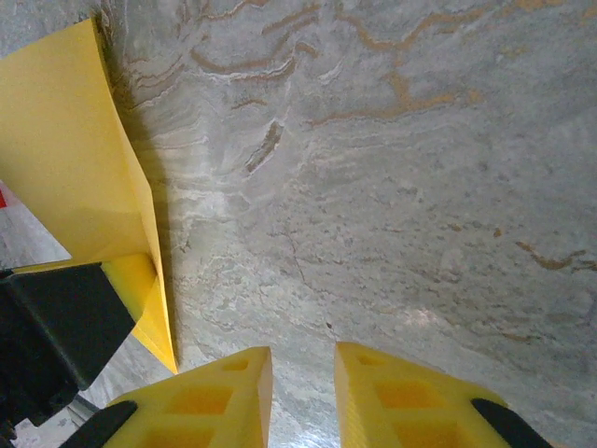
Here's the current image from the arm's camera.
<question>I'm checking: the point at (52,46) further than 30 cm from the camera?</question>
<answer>No.</answer>
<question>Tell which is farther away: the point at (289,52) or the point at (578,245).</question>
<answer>Between the point at (289,52) and the point at (578,245), the object deeper in the scene is the point at (289,52).</answer>
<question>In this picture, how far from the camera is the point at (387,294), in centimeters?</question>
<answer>Looking through the camera, the point at (387,294) is about 10.8 cm away.</answer>
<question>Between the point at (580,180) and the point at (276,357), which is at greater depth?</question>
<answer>From the camera's viewpoint, the farther of the point at (580,180) and the point at (276,357) is the point at (276,357).</answer>
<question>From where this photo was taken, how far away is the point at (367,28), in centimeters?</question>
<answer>As far as I can tell, the point at (367,28) is 9.0 cm from the camera.</answer>
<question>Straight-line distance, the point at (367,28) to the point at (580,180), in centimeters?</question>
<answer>The point at (580,180) lies at a distance from the point at (367,28) of about 5.9 cm.</answer>
